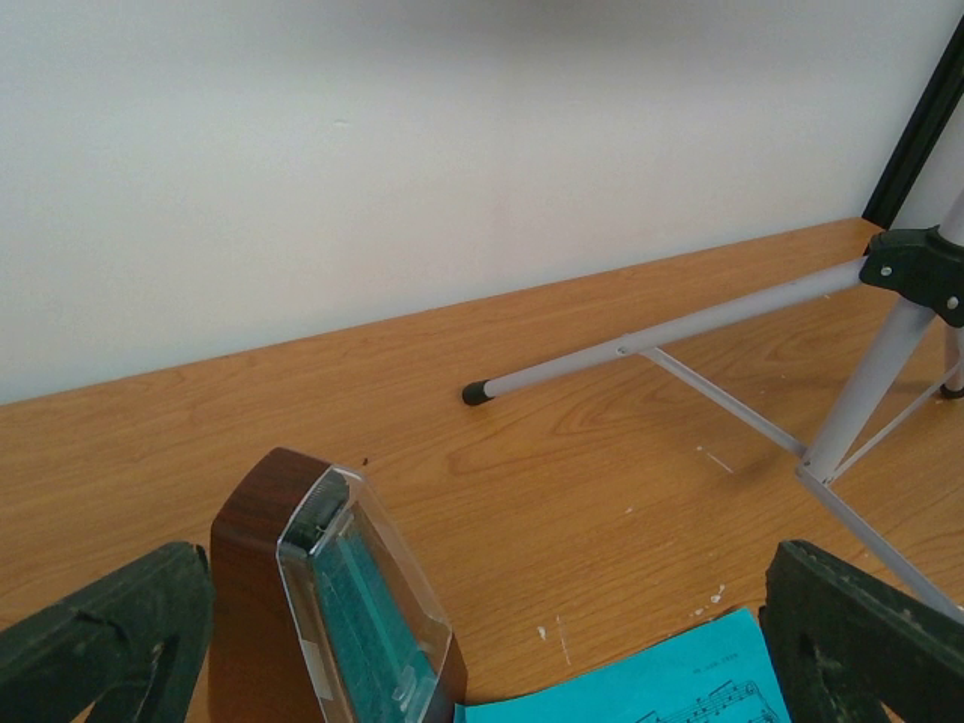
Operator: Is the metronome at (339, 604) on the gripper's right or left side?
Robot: left
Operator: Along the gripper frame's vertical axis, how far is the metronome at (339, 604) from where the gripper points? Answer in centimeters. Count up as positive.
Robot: -8.0
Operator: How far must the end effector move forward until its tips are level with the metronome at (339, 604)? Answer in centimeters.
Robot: 6.9
